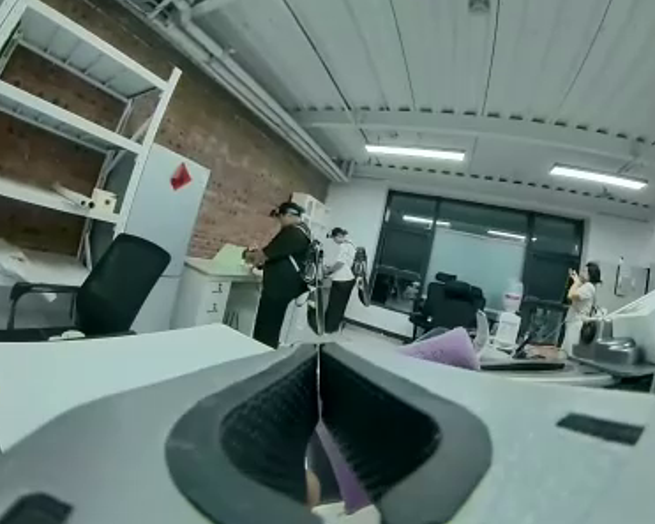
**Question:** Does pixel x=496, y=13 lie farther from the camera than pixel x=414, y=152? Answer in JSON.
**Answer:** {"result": false}

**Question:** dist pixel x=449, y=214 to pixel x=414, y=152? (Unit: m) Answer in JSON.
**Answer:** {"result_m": 1.97}

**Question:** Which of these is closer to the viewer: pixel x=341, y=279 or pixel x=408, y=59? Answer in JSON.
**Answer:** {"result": "pixel x=408, y=59"}

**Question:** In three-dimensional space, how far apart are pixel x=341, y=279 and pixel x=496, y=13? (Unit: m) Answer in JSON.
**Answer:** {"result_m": 3.16}

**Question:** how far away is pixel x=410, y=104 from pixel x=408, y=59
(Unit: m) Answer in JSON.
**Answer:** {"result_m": 0.73}

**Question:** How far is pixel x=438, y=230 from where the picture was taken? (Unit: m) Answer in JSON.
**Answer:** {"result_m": 4.63}

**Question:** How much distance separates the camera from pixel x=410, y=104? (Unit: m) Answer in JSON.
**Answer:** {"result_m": 2.58}

